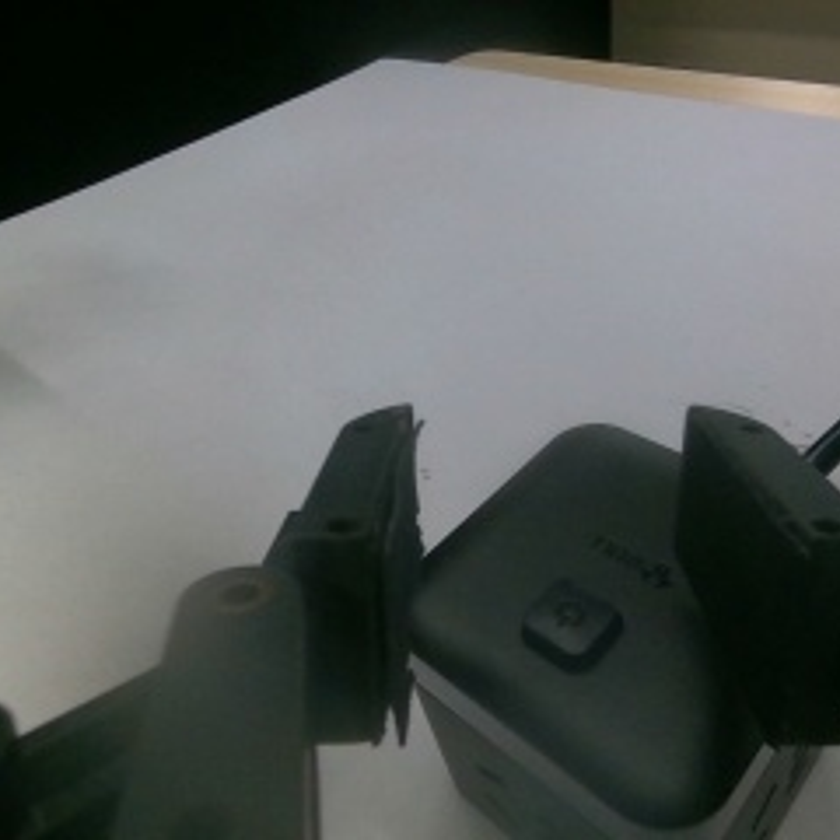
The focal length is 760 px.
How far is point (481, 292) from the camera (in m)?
0.31
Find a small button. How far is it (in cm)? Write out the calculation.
Location: (572, 621)
Endpoints: (536, 603), (606, 650)
Size in pixels = sqrt((606 - 536)**2 + (650 - 603)**2) = 84 px
Real size ~ 1.2 cm
Distance = focal length * real size / size in pixels = 760 * 1.2 / 84 = 10.9 cm
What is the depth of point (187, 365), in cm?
30.1
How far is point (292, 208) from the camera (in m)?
0.41
